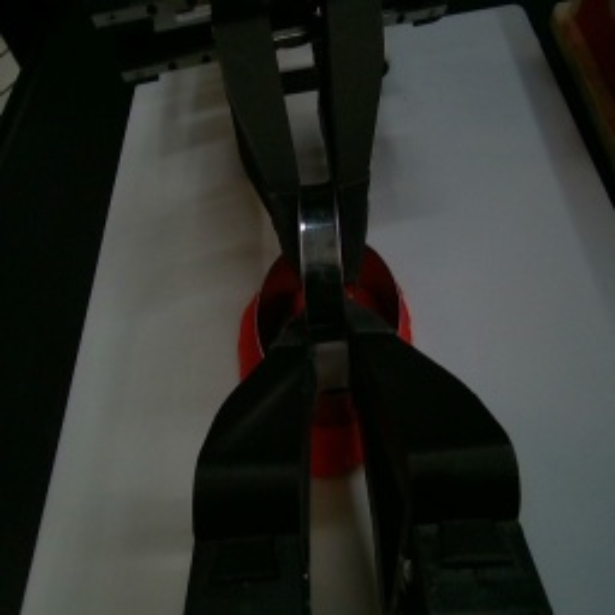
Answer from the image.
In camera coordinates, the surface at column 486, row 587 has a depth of six centimetres.
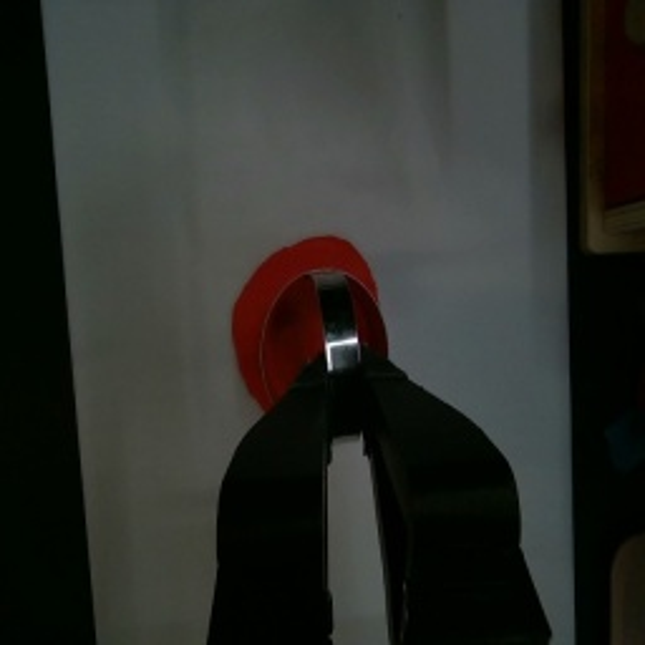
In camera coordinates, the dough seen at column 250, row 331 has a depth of twenty-two centimetres.
